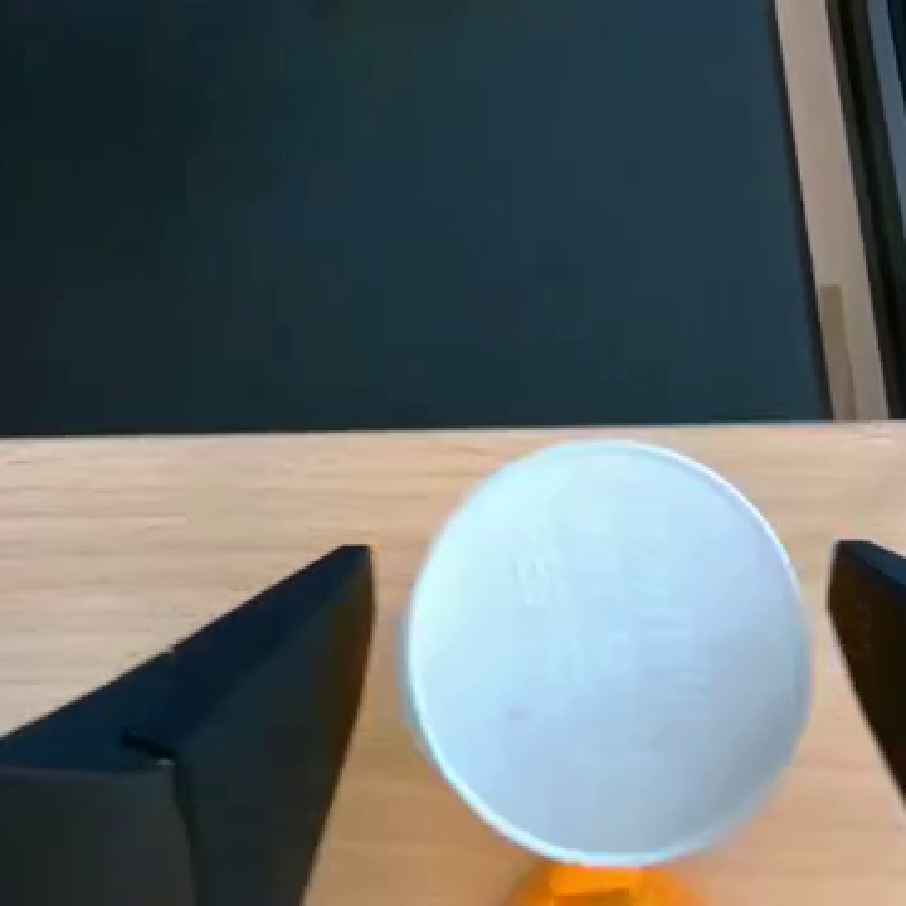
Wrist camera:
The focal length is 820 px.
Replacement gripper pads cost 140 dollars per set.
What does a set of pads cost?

140 dollars

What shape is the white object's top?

It is round.

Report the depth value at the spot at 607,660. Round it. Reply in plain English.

It's roughly 0.09 m from the lens.

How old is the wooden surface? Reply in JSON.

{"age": null, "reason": "can't tell from the photo"}

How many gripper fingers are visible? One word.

Two

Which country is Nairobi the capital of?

Kenya

